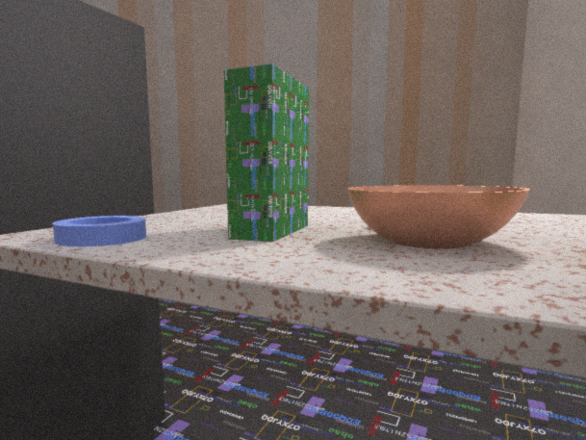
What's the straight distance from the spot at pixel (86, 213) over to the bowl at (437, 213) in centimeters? 89.1 centimetres.
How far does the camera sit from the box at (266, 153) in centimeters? 47.2 centimetres.
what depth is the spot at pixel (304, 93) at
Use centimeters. 57.8 centimetres.
